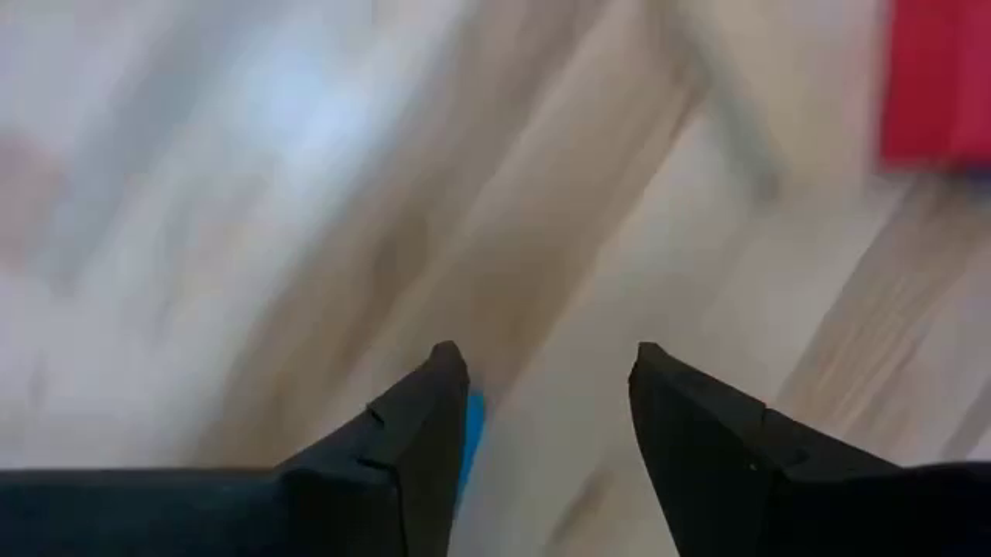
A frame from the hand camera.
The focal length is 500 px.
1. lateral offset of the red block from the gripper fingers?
That's 13 cm to the right.
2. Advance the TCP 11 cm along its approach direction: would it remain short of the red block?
no
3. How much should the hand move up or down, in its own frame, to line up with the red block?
Around 6 cm up, I think.
